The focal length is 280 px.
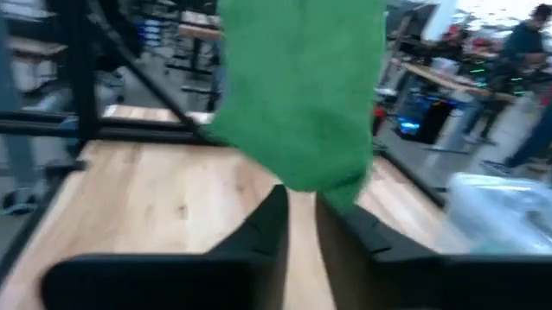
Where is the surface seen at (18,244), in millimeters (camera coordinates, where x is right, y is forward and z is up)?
(-318, 341, -111)

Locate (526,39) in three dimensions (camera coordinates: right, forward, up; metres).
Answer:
(2.667, 2.943, 1.232)

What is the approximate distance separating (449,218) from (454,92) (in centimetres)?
337.0

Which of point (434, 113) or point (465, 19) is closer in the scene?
point (434, 113)

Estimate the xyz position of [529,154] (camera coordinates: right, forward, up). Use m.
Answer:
(2.807, 3.064, 0.009)

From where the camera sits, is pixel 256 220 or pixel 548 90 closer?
pixel 256 220

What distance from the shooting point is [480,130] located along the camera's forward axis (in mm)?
3445

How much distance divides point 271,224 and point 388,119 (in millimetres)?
3989

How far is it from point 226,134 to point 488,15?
4671 millimetres

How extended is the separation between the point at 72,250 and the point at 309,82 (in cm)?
40.8

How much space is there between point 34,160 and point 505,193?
1621 mm

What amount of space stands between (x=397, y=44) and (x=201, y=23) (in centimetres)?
285.7

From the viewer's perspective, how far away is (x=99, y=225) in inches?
15.42

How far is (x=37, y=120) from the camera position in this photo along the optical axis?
55.7 cm

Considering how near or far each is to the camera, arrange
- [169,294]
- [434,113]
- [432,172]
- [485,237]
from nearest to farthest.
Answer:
[169,294]
[485,237]
[432,172]
[434,113]

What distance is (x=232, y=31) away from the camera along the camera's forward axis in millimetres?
80

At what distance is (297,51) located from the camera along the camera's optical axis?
0.077 meters

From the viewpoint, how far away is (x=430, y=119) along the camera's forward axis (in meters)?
3.247

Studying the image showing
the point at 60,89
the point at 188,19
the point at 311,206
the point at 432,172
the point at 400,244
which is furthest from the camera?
the point at 432,172

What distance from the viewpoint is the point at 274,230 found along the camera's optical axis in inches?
2.70

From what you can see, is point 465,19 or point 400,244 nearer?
point 400,244

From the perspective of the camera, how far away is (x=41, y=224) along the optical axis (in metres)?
0.371

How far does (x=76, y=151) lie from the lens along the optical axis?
523 millimetres
